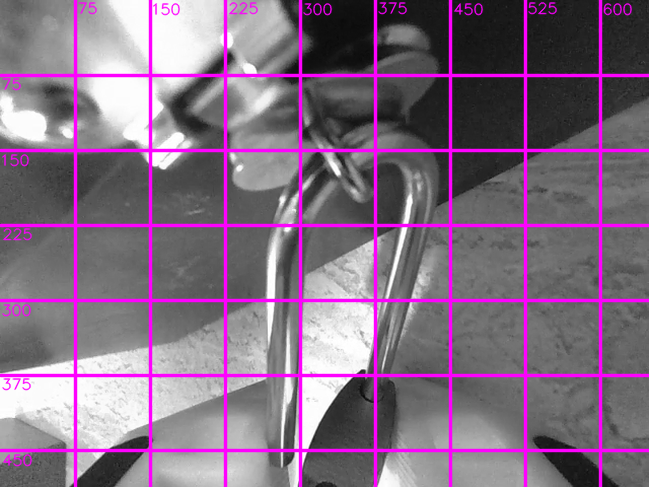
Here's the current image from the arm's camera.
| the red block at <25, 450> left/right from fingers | Left 13 cm. |
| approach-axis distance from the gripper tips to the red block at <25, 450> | 5 cm. |
